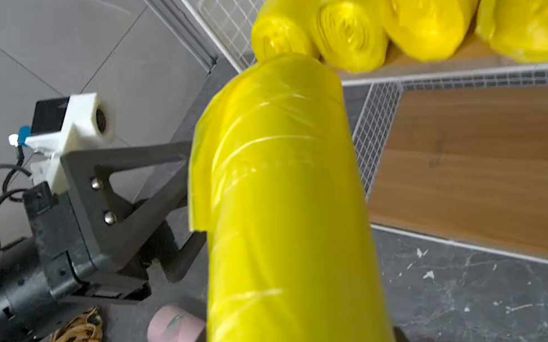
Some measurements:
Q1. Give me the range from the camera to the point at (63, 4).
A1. Approx. 73.6 cm.

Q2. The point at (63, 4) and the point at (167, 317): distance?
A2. Approx. 58.7 cm.

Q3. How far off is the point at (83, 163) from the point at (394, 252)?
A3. Approx. 32.7 cm.

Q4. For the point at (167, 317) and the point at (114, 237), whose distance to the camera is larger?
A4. The point at (167, 317).

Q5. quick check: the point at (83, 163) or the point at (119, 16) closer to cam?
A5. The point at (83, 163).

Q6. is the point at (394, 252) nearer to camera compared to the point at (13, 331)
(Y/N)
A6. N.

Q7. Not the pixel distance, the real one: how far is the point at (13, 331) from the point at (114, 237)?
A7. Approx. 8.3 cm.

